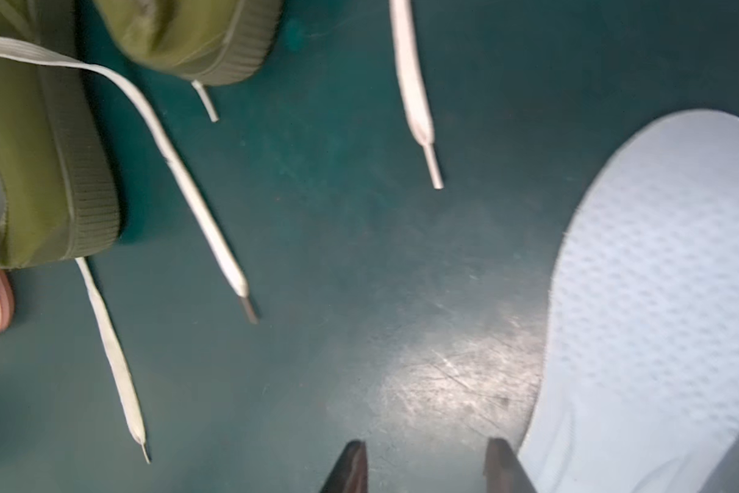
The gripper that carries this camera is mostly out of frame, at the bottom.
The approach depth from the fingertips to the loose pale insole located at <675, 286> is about 78mm.
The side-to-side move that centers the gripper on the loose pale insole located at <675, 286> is 105mm to the right.
